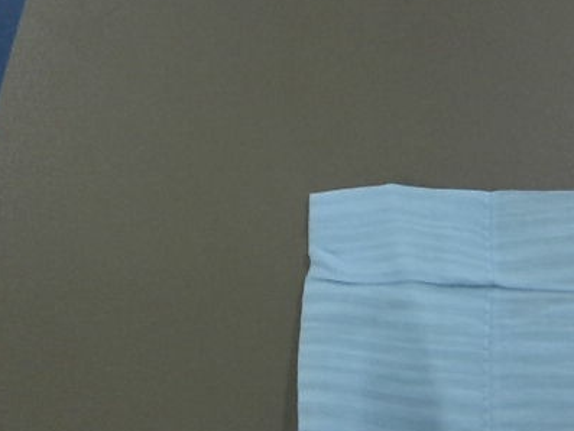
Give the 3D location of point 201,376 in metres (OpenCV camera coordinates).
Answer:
(-0.022, 0.041, 0.170)

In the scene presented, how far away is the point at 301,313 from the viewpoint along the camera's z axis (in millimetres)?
175

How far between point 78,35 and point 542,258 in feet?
0.490

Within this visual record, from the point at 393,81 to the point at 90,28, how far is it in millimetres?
94

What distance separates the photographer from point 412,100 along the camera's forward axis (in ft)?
0.639

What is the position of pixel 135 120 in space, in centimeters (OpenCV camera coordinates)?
(-4.4, -2.7, 19.5)

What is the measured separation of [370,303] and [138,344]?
61 millimetres

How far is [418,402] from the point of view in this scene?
0.540ft

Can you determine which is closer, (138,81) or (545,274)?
(545,274)

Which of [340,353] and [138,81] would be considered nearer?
[340,353]

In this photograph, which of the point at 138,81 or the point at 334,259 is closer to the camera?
the point at 334,259

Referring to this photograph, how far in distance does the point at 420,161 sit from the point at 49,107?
10.8 centimetres

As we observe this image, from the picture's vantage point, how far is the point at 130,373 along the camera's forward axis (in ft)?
0.561

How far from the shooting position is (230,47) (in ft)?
0.665

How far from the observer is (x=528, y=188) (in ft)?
0.605

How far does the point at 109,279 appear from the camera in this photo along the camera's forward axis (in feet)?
0.589

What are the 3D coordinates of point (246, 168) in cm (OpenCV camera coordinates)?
(-1.1, -1.3, 18.9)

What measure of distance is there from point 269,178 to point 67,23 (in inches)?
3.21

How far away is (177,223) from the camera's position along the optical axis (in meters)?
0.184

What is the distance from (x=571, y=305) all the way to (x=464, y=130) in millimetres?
56

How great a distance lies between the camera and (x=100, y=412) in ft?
0.551
